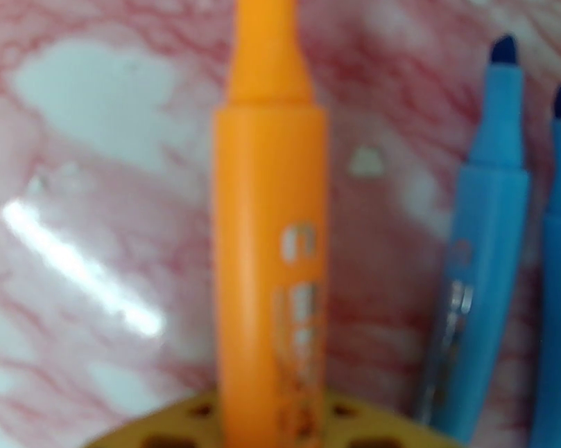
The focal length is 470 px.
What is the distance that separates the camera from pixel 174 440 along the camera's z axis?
0.236 feet

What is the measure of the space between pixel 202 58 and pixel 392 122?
0.039 m

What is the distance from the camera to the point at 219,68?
0.086 m

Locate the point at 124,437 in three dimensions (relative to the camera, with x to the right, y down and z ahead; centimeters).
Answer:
(-2.6, 3.7, 6.9)

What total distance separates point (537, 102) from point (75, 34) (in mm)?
100

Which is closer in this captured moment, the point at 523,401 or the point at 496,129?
the point at 496,129

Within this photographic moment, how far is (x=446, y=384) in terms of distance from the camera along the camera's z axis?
0.087m

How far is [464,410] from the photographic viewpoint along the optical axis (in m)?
0.086

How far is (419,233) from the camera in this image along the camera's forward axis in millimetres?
92

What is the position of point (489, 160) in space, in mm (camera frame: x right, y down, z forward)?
(39, -11, 79)

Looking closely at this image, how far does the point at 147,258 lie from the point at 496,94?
0.250 ft

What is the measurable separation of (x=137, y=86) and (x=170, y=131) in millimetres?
11

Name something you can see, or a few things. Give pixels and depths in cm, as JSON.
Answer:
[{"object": "bare orange marker", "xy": [267, 195], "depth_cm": 5.6}]

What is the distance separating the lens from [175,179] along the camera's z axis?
0.090m

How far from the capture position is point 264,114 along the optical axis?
0.056 meters

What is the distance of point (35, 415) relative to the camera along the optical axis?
0.103 m
